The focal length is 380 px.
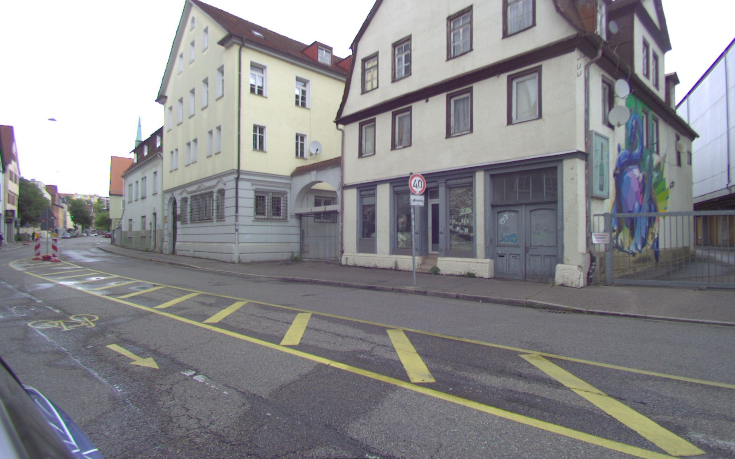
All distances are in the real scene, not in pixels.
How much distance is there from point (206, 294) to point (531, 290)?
8.33 meters

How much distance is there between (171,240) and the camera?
26.9 m

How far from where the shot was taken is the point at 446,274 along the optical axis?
13.3 m

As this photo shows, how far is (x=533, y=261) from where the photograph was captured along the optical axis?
11557 millimetres

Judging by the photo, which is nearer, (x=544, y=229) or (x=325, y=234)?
(x=544, y=229)

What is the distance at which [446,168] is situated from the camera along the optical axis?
44.5 feet

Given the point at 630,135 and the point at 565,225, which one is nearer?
the point at 565,225

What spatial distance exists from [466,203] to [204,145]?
15.5 meters

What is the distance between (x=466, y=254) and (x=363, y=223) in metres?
5.42

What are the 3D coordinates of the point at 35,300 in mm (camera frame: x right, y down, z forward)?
(-7538, 1622, 8833)

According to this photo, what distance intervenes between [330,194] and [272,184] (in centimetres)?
388

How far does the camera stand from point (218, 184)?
66.4 feet

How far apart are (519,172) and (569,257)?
2909 mm

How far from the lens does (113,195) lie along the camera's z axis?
5344 cm

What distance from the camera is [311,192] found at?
22078mm

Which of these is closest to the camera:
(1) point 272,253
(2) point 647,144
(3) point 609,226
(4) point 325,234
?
(3) point 609,226

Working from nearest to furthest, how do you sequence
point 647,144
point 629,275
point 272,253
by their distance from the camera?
point 629,275 < point 647,144 < point 272,253

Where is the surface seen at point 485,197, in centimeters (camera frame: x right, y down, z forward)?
(404, -98, 1249)

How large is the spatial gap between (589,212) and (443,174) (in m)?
4.76

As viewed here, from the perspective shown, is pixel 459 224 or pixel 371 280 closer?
pixel 371 280

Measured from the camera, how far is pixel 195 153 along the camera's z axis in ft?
76.2

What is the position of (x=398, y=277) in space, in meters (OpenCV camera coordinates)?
(1.27, 1.65, 13.20)

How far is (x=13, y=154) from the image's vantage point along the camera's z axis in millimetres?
48860
